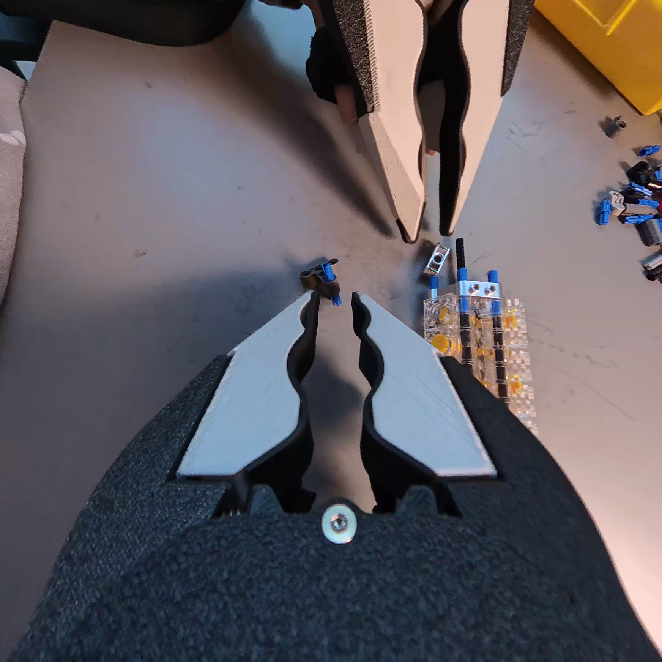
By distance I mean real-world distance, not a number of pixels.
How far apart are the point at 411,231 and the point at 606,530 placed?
0.581 ft

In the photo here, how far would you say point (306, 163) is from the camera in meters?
0.191

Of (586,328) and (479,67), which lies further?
(586,328)

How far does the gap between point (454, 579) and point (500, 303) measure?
0.428 feet

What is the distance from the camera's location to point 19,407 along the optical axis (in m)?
0.149

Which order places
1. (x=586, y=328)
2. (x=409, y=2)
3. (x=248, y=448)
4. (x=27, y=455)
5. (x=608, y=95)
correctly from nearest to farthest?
(x=248, y=448) < (x=409, y=2) < (x=27, y=455) < (x=586, y=328) < (x=608, y=95)

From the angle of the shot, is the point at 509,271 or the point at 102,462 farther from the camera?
the point at 509,271

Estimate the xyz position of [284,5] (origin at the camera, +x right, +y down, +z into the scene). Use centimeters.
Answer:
(-2.8, -20.0, 18.6)

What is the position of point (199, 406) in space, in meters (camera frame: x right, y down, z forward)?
(-0.033, 0.019, 0.080)

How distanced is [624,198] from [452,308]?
0.516 feet

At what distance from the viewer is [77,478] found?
143 millimetres

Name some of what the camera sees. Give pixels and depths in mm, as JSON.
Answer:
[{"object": "grey bench", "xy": [172, 200], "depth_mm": 180}]

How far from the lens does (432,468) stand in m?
0.064

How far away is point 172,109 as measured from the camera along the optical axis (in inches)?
7.72

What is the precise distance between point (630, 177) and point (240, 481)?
11.48 inches

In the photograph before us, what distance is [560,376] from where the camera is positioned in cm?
16.4

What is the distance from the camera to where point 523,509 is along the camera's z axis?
57 mm

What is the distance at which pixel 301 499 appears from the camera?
145 mm
